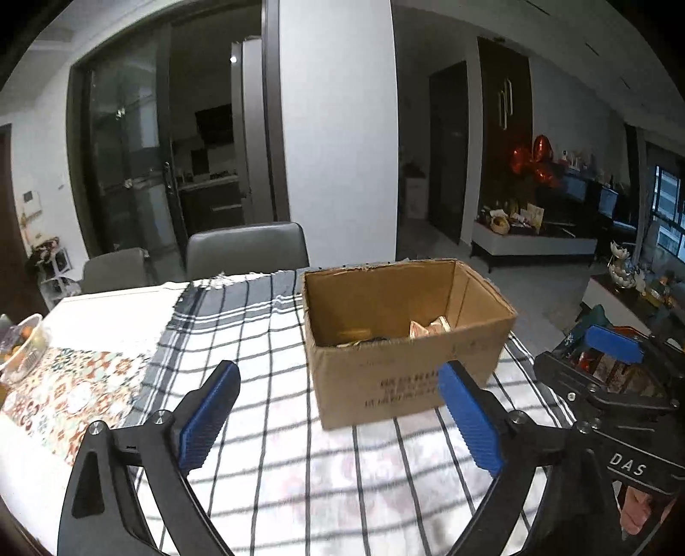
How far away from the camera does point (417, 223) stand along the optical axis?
3.40 m

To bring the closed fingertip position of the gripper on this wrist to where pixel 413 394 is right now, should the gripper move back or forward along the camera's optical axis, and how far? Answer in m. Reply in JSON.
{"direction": "forward", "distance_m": 0.151}

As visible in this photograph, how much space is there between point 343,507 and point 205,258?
707 mm

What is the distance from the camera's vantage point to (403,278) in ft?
1.20

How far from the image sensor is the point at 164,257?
4.889ft

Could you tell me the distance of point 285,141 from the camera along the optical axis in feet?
3.79

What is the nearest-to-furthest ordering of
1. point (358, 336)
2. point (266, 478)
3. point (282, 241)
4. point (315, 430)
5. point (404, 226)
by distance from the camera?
point (266, 478) < point (315, 430) < point (358, 336) < point (282, 241) < point (404, 226)

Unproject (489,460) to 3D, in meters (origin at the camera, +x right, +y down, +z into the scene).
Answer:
(0.048, 0.054, 0.061)

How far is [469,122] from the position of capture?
6.560 feet

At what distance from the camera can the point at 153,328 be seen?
19.23 inches

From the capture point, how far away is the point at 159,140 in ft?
3.54

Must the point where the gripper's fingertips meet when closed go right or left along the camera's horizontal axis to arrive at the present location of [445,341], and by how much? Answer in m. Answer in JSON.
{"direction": "right", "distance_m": 0.102}

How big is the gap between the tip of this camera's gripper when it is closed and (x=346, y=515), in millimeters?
217

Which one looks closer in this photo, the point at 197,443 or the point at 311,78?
the point at 197,443

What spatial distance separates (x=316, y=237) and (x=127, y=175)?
1338 millimetres

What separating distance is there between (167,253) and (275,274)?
128.0 centimetres

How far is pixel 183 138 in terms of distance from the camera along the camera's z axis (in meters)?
2.66

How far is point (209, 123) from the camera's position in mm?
2633

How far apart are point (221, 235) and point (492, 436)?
0.78 metres

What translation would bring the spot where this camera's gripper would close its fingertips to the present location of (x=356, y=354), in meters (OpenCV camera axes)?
(0.015, 0.021, 0.097)

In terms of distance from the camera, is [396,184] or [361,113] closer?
[361,113]

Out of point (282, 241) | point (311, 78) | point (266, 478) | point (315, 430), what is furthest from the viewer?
point (311, 78)

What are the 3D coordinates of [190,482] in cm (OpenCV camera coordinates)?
(-18.5, 23.7, 22.2)

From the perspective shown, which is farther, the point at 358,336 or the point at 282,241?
the point at 282,241

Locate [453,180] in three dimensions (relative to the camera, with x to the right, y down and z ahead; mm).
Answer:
(1293, -1263, 2613)

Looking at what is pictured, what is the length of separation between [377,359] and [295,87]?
1343 mm

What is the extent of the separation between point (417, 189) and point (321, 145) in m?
2.46
